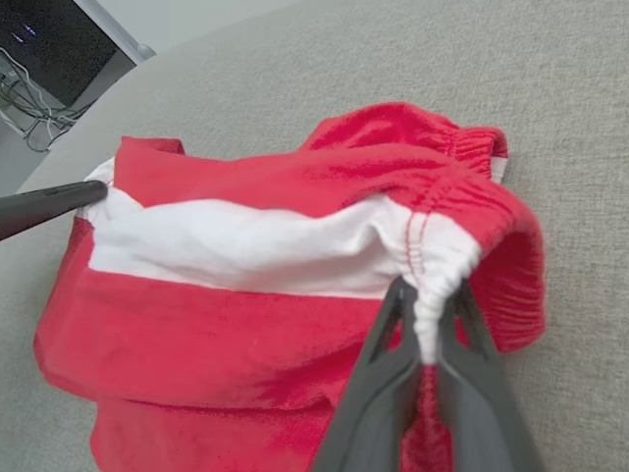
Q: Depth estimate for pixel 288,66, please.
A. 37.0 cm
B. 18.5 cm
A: A.
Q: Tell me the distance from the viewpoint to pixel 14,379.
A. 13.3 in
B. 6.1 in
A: A.
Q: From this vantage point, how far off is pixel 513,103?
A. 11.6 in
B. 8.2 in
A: B.
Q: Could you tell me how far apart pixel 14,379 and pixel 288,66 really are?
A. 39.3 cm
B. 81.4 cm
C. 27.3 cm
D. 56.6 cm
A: C.
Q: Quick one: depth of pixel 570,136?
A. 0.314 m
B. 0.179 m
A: B.
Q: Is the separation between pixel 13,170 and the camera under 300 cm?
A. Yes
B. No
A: A.
